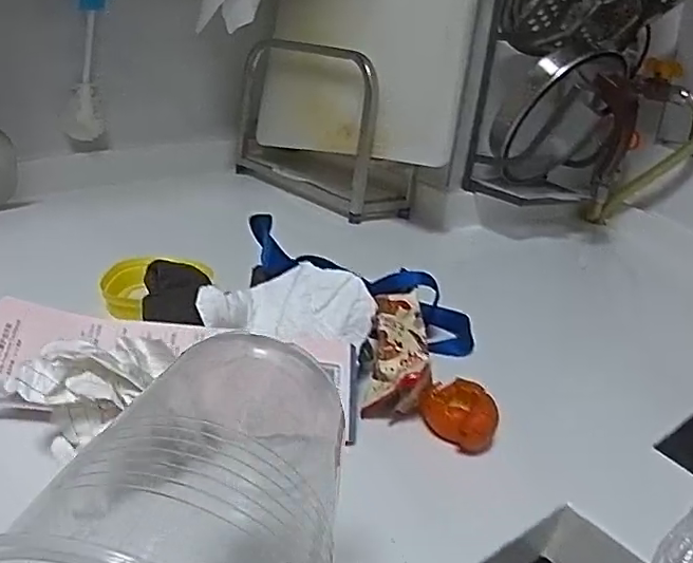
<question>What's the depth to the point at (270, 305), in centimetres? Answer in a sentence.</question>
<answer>Seen from the camera, the point at (270, 305) lies at a depth of 34.4 cm.</answer>
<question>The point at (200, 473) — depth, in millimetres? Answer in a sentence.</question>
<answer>The camera is separated from the point at (200, 473) by 110 mm.</answer>
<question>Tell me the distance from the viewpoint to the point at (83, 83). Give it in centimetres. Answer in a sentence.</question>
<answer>Seen from the camera, the point at (83, 83) lies at a depth of 62.6 cm.</answer>
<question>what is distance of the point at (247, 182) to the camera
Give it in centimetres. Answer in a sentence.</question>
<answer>In this image, the depth of the point at (247, 182) is roughly 75.0 cm.</answer>
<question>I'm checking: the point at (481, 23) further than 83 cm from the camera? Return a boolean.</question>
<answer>False</answer>
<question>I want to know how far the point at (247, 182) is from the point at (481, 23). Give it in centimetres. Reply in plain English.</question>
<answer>Straight-line distance, the point at (247, 182) to the point at (481, 23): 32.4 cm.</answer>
